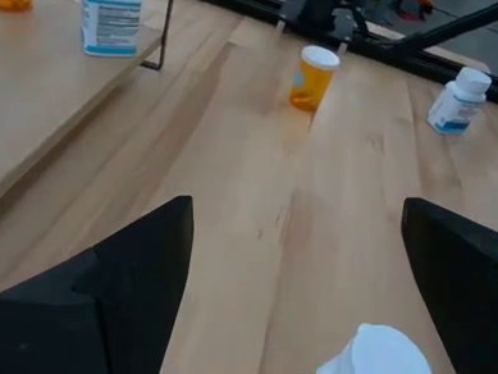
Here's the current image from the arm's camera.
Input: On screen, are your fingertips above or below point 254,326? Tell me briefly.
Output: In the photo, the fingertips are above point 254,326.
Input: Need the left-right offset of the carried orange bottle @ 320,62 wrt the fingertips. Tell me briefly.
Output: 4.9 cm right, approximately.
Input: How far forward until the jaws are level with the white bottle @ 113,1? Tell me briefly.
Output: Looks like 28.4 cm.
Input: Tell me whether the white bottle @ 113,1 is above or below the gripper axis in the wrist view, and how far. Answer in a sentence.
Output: It's 5.2 cm up.
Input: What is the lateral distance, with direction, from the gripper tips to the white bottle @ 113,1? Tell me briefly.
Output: Probably 14.6 cm left.
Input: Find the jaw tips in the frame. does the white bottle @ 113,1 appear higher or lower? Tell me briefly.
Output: In the frame, the white bottle @ 113,1 appears higher than the jaw tips.
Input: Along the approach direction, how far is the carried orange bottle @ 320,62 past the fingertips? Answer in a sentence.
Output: I'd say 38.5 cm.
